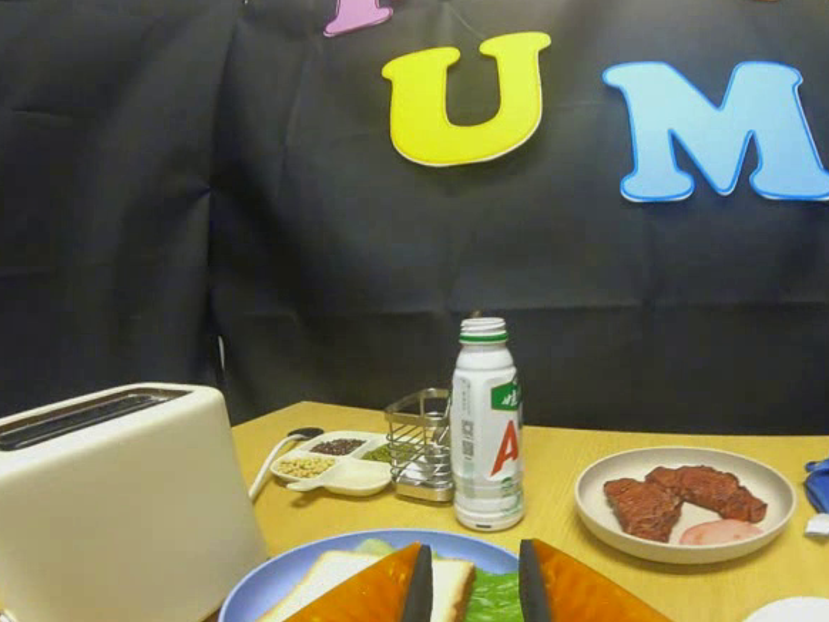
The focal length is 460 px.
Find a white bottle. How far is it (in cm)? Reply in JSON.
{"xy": [487, 424], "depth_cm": 36.6}
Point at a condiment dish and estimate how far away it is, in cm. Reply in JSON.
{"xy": [332, 460], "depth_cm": 51.1}
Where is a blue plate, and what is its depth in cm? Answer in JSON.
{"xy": [235, 619], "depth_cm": 20.4}
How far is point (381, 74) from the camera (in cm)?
71.6
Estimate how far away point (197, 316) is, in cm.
86.0
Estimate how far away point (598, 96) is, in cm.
60.8
